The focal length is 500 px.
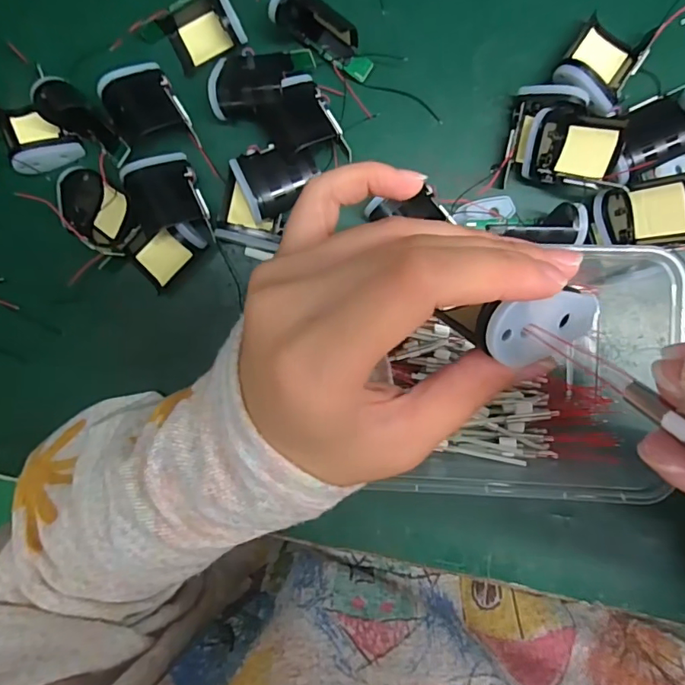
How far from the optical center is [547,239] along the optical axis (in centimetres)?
23.4

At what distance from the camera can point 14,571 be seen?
0.239 metres

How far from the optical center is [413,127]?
27.1 cm

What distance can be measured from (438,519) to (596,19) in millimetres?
281

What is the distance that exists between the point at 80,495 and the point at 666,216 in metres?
0.303

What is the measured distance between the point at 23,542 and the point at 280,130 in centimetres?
23.1

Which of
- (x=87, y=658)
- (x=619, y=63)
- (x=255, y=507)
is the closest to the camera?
(x=255, y=507)

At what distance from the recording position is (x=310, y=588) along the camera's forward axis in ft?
0.904

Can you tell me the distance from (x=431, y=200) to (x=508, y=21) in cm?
11.1

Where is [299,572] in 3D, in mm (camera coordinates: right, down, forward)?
(-23, 127, 293)

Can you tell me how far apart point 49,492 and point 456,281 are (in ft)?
0.741

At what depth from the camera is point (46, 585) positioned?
235 mm

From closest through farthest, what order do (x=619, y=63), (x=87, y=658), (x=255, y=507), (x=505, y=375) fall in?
1. (x=505, y=375)
2. (x=255, y=507)
3. (x=87, y=658)
4. (x=619, y=63)

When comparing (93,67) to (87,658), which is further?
(93,67)

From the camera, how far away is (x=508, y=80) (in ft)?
0.862

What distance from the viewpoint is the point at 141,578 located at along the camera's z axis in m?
0.232

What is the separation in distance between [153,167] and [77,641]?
8.80 inches

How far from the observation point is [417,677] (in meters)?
0.232

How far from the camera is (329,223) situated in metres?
0.163

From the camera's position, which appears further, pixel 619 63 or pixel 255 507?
pixel 619 63

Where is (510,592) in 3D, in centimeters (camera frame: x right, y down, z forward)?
(9.4, 13.8, 28.5)

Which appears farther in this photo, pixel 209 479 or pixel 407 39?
pixel 407 39

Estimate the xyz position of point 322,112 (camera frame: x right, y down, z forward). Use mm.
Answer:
(-10, -124, 260)
